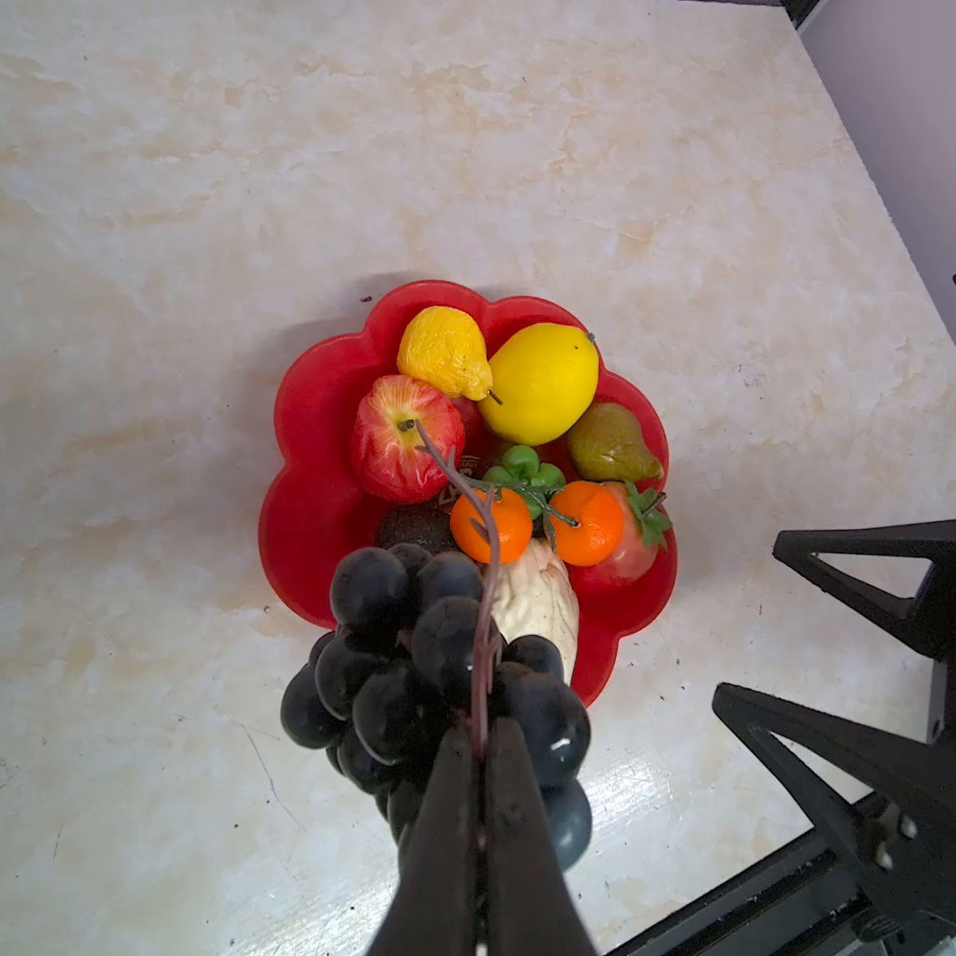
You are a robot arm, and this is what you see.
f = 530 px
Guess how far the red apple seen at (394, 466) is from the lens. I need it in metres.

approximately 0.29 metres

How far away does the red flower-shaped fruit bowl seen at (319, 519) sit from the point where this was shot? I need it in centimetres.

approximately 30 centimetres

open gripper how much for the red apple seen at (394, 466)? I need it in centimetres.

approximately 6 centimetres

